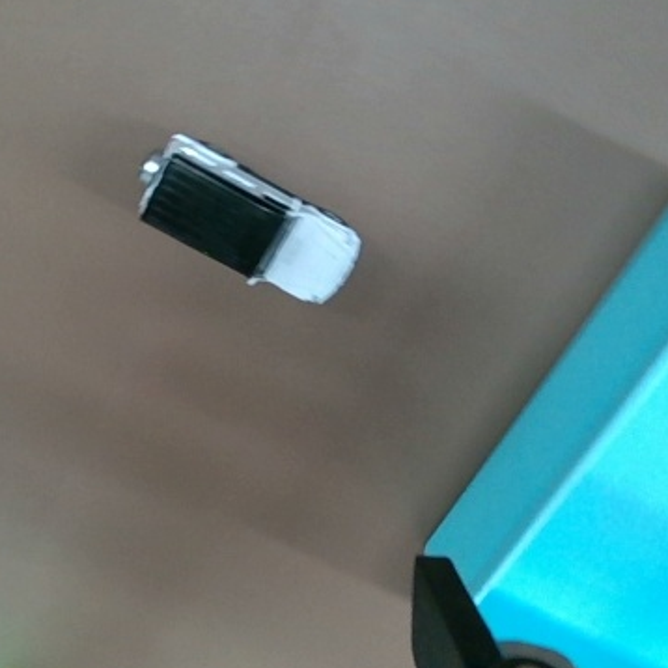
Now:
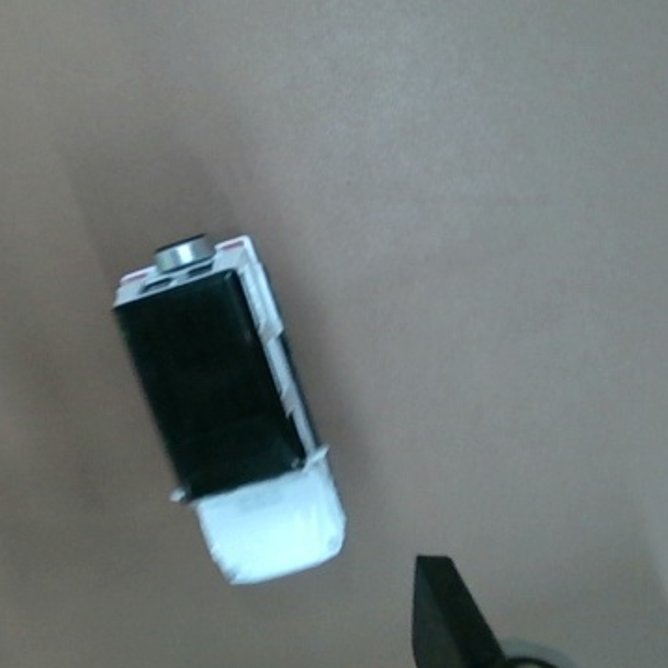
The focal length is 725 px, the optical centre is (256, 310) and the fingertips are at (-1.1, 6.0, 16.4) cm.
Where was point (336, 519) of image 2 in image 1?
[332, 225]
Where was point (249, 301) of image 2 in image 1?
[195, 161]
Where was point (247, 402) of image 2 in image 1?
[231, 209]
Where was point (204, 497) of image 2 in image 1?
[264, 273]
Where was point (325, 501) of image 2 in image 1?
[323, 222]
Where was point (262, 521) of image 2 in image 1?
[303, 260]
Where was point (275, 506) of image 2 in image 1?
[302, 247]
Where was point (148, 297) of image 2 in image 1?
[150, 201]
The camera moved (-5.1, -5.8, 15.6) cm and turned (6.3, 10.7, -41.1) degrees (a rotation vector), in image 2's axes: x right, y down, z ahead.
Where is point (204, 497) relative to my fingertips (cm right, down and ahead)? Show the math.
Match in image 1: (264, 273)
Lens distortion: small
Without the rotation = (264, 273) rotated by (-6.3, -10.7, 41.1) degrees = (134, 314)
Shift in y = 314 - 497 = -183 px
Pixels from centre = 314 - 310 = 4 px
Depth = (focal length * move down - pixels from centre * move ahead) / shift = (725 * (-5.8) - 4 * 15.6) / (-183) = (-4205 - 62.4) / (-183) = -4267.4 / (-183) = 23.3 cm
Right of the camera = (x - centre x) * depth / focal length = (204 - 256) * 23.3 / 725 = -1.7 cm
Down from the camera = (y - centre y) * depth / focal length = (497 - 310) * 23.3 / 725 = 6.0 cm
From the fingertips = (right, down, depth) - fingertips = (-1.7, 6.0, 23.3) - (-1.1, 6.0, 16.4) = (-0.6, 0.0, 6.9) cm
Is that point where the fingertips would close? no
